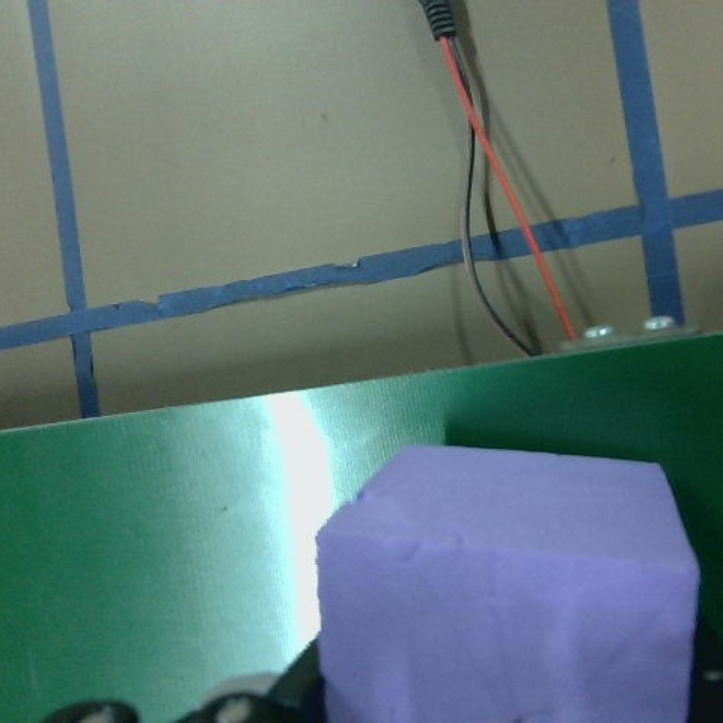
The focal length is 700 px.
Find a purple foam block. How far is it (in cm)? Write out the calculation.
Position in the image: (502, 586)
Edges: (320, 585), (696, 585)
Size in pixels = 696 - 320 = 376 px
True size ≈ 6.5 cm
Depth = focal length × true size / size in pixels = 700 × 6.5 / 376 = 12.1 cm
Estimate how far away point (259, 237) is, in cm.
26.8
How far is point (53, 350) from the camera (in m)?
0.299
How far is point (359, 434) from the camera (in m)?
0.187
